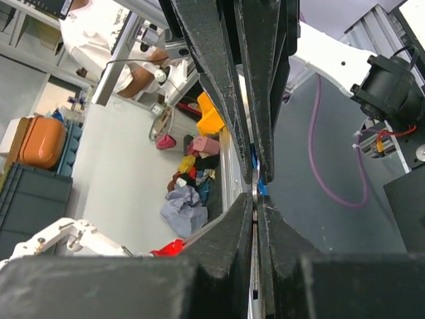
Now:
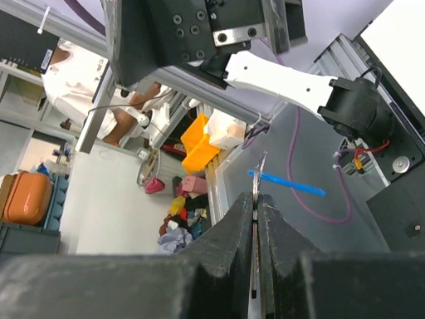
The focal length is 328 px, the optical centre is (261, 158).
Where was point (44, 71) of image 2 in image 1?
[64, 16]
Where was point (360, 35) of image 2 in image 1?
[399, 8]
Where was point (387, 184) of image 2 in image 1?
[407, 171]
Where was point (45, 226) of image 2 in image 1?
[58, 171]
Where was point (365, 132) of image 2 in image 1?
[393, 115]
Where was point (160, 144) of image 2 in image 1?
[176, 102]
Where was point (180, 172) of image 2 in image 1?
[192, 131]
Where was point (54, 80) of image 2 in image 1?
[71, 27]
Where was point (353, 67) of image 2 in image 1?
[386, 43]
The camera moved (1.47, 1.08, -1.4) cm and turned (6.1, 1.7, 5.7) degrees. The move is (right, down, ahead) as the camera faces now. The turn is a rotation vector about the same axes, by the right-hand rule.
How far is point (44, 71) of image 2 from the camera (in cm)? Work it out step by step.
Match in image 1: (64, 16)
Lens distortion: small
Without the rotation = (64, 16) rotated by (-6.1, -1.7, -5.7) degrees = (47, 74)
Parallax in x = 47 − 44 = 3 px, too small to triangulate
Estimated depth ≈ 74.9 cm
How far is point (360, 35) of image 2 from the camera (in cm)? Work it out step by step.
Match in image 1: (399, 8)
Lens distortion: small
Without the rotation = (399, 8) rotated by (-6.1, -1.7, -5.7) degrees = (369, 38)
Parallax in x = 369 − 360 = 9 px, too small to triangulate
Estimated depth ≈ 71.6 cm
